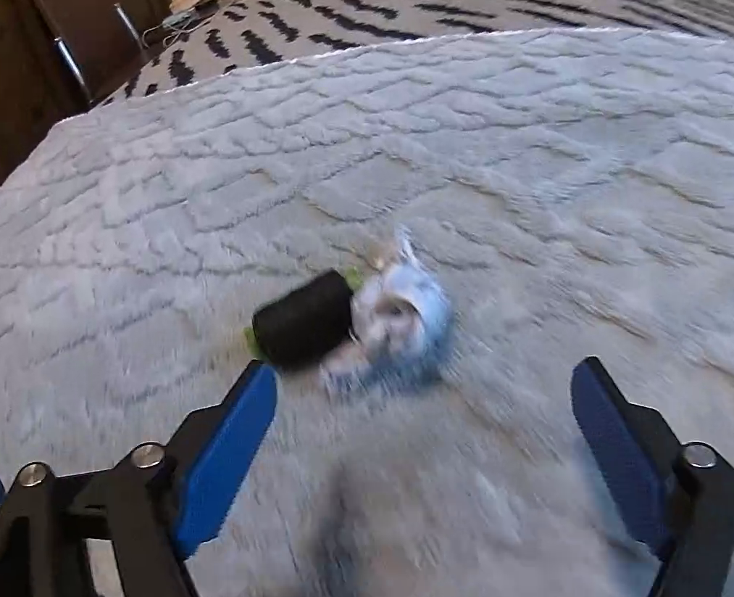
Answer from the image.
* **the point at (x=330, y=556) depth (from camera):** 13.0 centimetres
* **sensor-to-point at (x=577, y=428) distance:** 13.4 centimetres
* **d(the point at (x=293, y=371), the point at (x=508, y=567)):** 11.3 centimetres
* **the point at (x=338, y=468) depth (from camera):** 15.1 centimetres
* **the point at (x=293, y=371) depth estimate:** 18.4 centimetres
* **the point at (x=508, y=567) depth from viewpoint:** 11.3 centimetres
* **the point at (x=554, y=119) depth value:** 25.4 centimetres
